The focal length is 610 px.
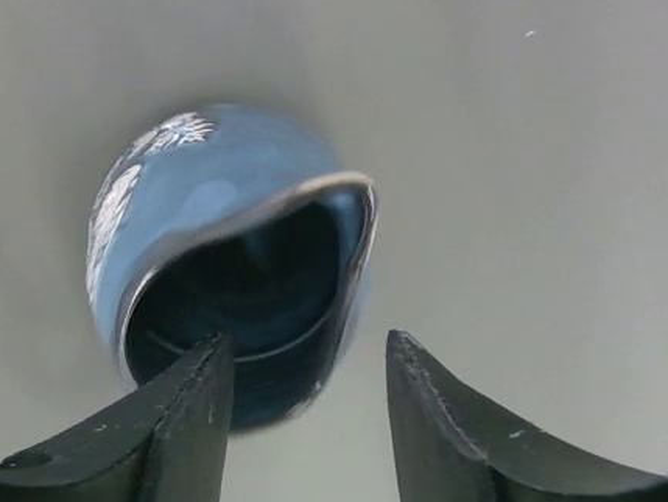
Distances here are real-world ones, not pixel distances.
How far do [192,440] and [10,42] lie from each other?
0.161 meters

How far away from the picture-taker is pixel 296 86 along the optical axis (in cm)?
21.7

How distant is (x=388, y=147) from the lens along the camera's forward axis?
0.227 metres

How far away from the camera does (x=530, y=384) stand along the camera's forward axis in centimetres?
25.1

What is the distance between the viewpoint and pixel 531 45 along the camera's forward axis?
234 mm

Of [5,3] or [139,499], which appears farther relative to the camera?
[5,3]

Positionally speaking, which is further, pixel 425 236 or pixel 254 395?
pixel 425 236

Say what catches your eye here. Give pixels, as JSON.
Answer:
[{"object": "blue mug", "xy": [234, 231]}]

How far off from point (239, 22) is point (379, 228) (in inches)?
3.47

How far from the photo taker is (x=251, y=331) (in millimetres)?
173

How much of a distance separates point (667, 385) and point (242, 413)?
0.646 feet

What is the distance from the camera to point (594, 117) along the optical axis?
0.243 meters

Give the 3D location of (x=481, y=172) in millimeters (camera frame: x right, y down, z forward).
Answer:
(56, -30, 236)

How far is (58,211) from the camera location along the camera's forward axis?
0.671 ft

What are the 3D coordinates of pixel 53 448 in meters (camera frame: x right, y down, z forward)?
(-0.037, 0.026, 0.078)

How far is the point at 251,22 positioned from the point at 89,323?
4.71 inches

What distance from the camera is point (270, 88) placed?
0.706ft

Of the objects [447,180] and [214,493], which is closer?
[214,493]
